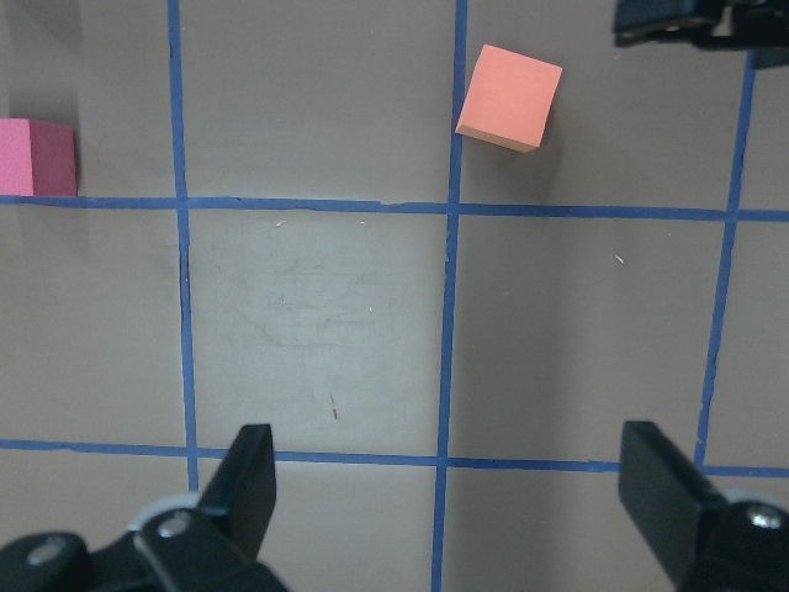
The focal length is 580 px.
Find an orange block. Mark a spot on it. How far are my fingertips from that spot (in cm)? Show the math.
Where the fingertips would meet: pixel (445, 433), depth: about 15.9 cm
Orange block: pixel (513, 85), depth: about 42.5 cm
Ahead = object depth - fingertip depth = 42.5 - 15.9 = 26.6 cm
Right of the fingertips: about 6.9 cm
Down from the fingertips: about -19.2 cm
Distance = sqrt(ahead^2 + right^2 + down^2) = sqrt(26.6^2 + 6.9^2 + (-19.2)^2) = 33.5 cm
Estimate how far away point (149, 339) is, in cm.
53.3
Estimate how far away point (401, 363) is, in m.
0.530
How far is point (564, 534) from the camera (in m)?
0.557
